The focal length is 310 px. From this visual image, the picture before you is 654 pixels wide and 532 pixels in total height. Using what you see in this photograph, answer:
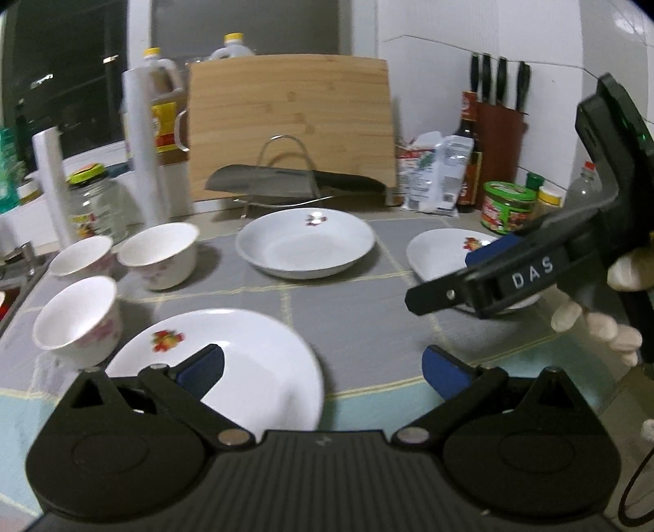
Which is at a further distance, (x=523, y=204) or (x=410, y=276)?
(x=523, y=204)

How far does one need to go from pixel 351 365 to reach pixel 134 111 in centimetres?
48.2

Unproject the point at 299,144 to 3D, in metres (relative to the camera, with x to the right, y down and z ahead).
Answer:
(-0.040, -0.218, 0.471)

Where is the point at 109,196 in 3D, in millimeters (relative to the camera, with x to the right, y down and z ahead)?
(-376, -139, 426)

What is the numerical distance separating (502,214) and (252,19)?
0.66m

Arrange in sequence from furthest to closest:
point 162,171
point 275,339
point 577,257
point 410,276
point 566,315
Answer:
point 162,171
point 410,276
point 275,339
point 566,315
point 577,257

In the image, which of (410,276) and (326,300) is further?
(410,276)

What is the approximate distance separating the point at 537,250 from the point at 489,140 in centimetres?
52.3

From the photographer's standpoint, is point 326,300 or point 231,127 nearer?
point 326,300

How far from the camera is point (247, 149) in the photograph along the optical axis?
1.497ft

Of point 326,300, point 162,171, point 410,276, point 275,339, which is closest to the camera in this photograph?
point 275,339

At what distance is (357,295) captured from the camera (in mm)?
343

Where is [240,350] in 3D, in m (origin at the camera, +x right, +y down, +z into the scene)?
(-0.075, 0.067, 0.262)

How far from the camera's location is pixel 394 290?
0.35m

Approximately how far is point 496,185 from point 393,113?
261 millimetres

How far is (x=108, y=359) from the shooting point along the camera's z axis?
24.6 centimetres

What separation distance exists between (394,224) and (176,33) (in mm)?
618

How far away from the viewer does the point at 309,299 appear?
0.34 meters

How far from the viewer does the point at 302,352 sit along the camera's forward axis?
0.763ft

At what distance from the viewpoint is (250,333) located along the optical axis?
0.26 meters

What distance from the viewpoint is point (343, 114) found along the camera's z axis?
1.549 feet

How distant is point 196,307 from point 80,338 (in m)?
0.14

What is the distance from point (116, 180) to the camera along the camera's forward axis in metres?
0.47
